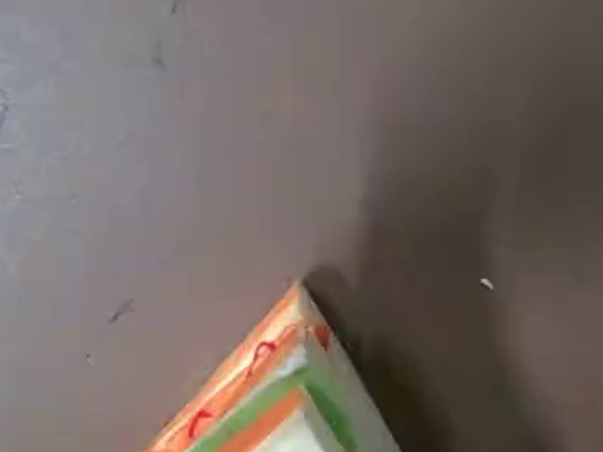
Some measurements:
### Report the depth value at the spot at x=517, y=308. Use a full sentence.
The distance between the lens and the spot at x=517, y=308 is 6.9 in.

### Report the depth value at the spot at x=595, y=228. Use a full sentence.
The distance between the lens and the spot at x=595, y=228 is 6.4 in.

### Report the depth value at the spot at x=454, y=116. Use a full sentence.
The distance between the lens and the spot at x=454, y=116 is 6.1 in.

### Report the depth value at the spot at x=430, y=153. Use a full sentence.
The distance between the lens and the spot at x=430, y=153 is 6.3 in.

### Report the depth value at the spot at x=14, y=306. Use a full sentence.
The distance between the lens and the spot at x=14, y=306 is 7.7 in.

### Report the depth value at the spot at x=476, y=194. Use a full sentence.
The distance between the lens and the spot at x=476, y=194 is 6.4 in.

